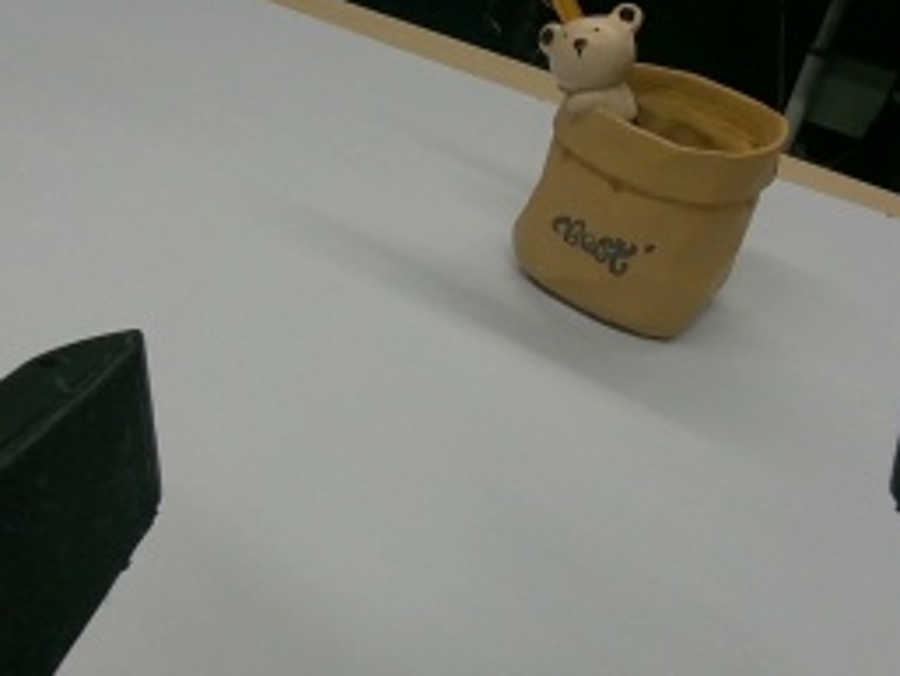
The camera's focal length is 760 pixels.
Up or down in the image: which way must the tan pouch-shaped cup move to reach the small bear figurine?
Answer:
Up
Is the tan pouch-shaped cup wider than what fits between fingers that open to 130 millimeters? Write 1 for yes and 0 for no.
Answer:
0
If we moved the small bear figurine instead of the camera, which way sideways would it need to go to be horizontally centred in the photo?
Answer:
Left
